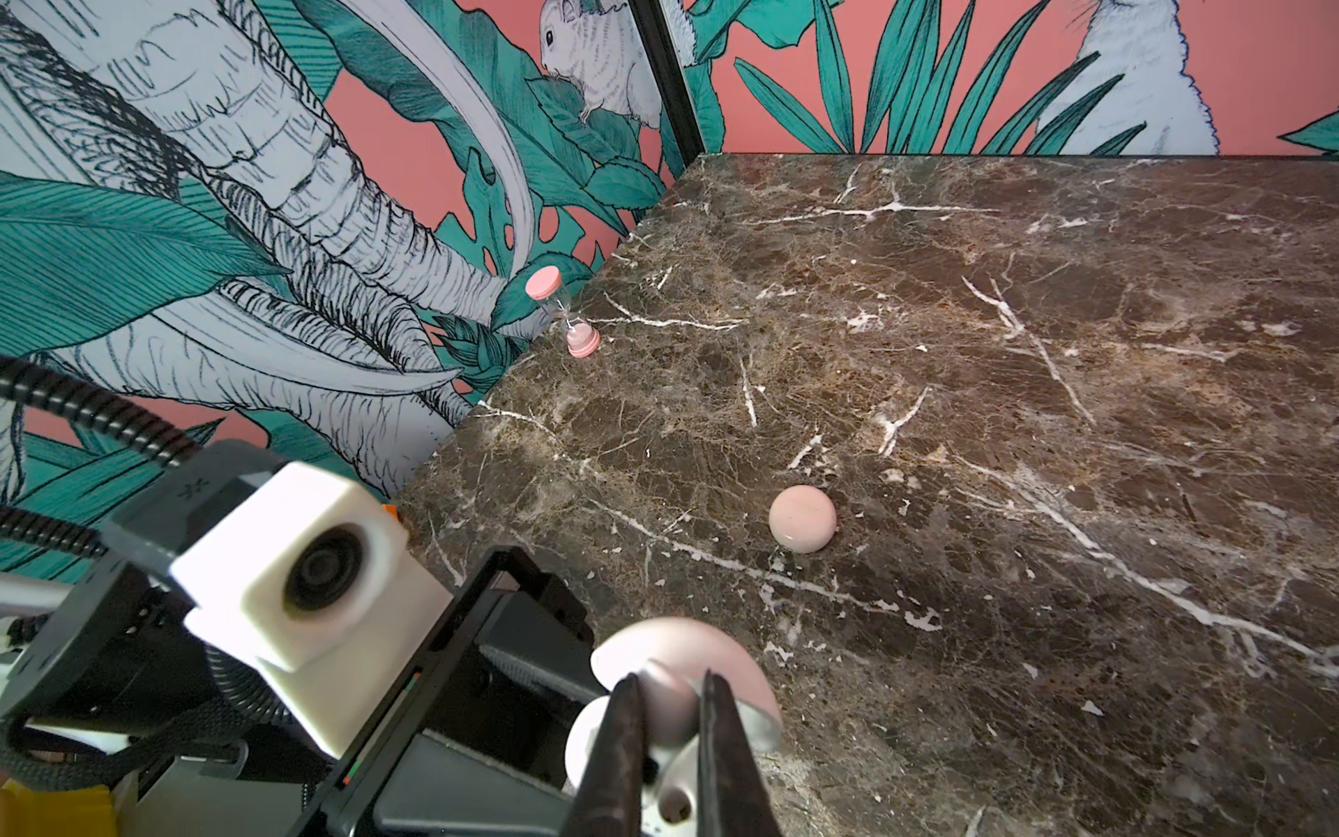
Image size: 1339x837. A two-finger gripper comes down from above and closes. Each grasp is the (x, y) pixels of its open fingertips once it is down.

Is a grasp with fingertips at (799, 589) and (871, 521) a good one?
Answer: No

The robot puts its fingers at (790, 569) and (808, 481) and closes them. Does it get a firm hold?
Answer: Yes

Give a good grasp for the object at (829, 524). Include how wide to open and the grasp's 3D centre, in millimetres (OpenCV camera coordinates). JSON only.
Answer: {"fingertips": [[760, 538], [849, 508]], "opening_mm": 70, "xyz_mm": [108, 66, 362]}

